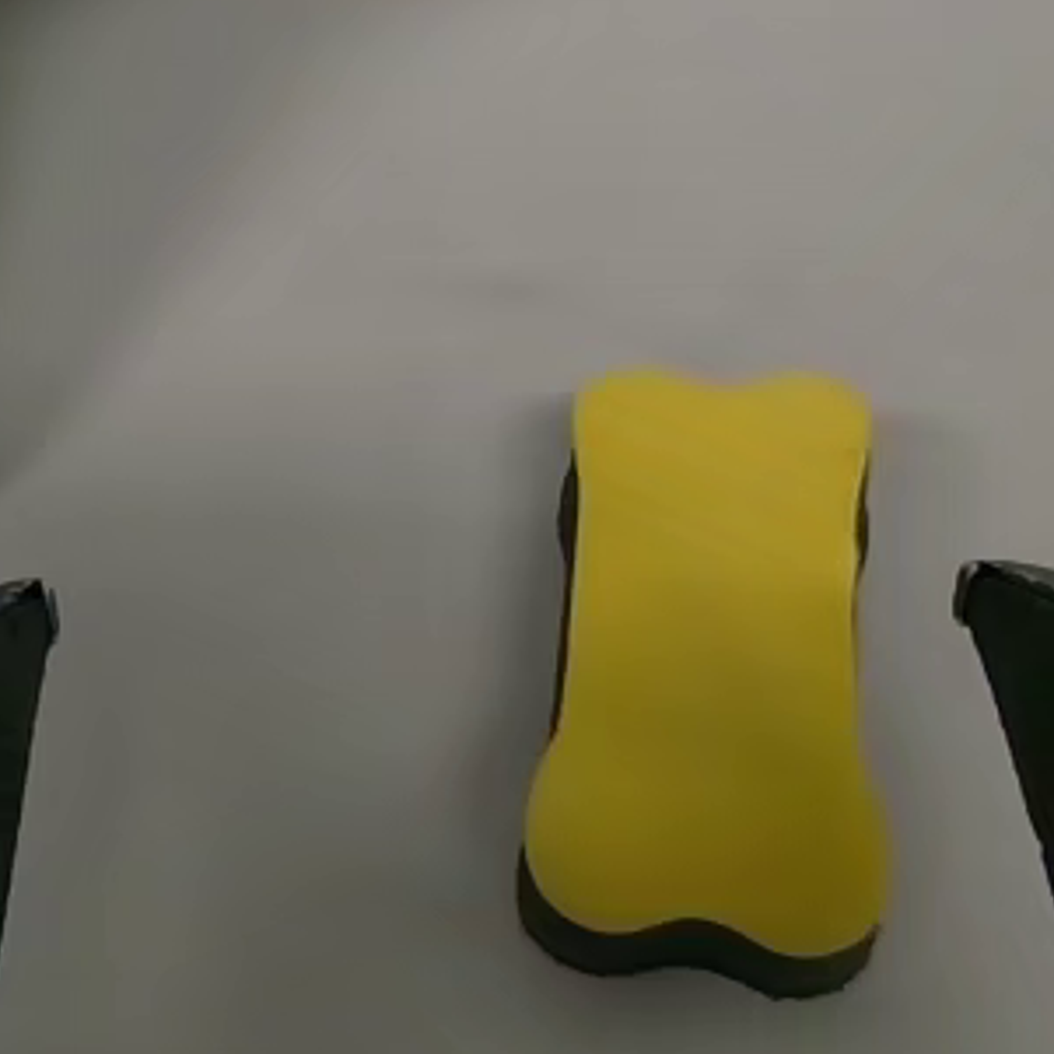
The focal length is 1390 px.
the eraser size along longest axis: 6.7 cm.
breadth of the eraser: 3.3 cm.
lens-to-eraser distance: 15.1 cm.
